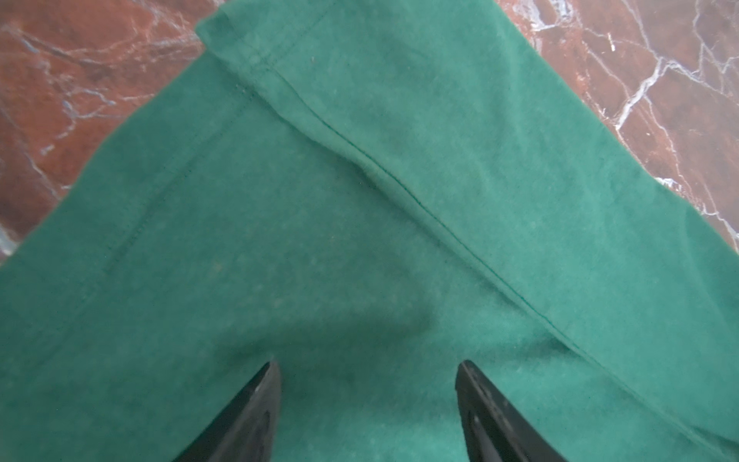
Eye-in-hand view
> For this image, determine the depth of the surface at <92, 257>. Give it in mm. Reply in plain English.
Seen from the camera, the surface at <92, 257> lies at a depth of 85 mm.
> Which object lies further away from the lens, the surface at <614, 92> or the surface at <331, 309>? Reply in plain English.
Of the surface at <614, 92> and the surface at <331, 309>, the one with the larger depth is the surface at <614, 92>.
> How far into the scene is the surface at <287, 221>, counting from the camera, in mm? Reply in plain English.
The estimated depth of the surface at <287, 221> from the camera is 103 mm.
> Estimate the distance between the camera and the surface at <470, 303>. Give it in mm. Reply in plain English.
The image puts the surface at <470, 303> at a depth of 116 mm.
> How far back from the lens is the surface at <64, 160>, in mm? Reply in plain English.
From the lens, the surface at <64, 160> is about 87 mm away.
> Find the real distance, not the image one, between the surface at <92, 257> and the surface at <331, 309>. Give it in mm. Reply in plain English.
The actual distance between the surface at <92, 257> and the surface at <331, 309> is close to 81 mm.
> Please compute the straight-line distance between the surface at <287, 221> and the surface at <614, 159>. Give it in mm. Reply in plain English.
The Euclidean distance from the surface at <287, 221> to the surface at <614, 159> measures 194 mm.
